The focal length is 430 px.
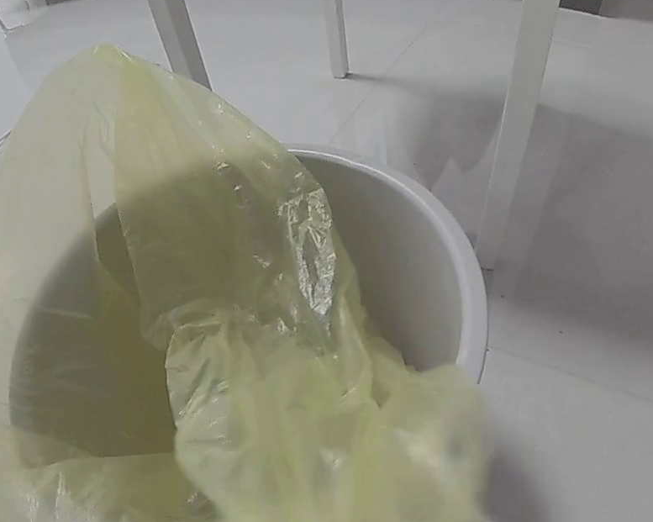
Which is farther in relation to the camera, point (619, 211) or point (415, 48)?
point (415, 48)

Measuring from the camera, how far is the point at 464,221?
0.529 metres

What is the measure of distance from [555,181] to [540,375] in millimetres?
302

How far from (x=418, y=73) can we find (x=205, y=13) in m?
0.734

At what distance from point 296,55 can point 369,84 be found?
0.707 ft

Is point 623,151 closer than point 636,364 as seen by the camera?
No

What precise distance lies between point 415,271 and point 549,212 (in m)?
0.381

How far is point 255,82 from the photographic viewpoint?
0.833 meters

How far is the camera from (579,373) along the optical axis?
1.242ft

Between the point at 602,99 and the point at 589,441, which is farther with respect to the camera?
the point at 602,99

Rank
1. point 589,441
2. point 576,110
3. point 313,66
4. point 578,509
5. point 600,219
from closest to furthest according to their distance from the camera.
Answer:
point 578,509 → point 589,441 → point 600,219 → point 576,110 → point 313,66

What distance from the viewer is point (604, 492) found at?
30.2 centimetres

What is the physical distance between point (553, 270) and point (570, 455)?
0.215m

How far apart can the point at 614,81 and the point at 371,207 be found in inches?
30.98

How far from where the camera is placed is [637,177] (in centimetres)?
54.7

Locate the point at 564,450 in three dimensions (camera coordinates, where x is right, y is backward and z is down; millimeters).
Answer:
(214, -333, 166)

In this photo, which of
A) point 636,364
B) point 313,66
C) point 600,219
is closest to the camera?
point 636,364

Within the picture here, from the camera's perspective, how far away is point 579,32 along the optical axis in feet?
2.882

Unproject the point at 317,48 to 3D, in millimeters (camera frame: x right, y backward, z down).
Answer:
(-24, -903, -454)

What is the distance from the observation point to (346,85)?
2.560ft

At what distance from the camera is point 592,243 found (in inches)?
18.93

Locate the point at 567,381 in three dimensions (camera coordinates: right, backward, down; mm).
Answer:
(235, -375, 112)

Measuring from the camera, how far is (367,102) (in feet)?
2.400
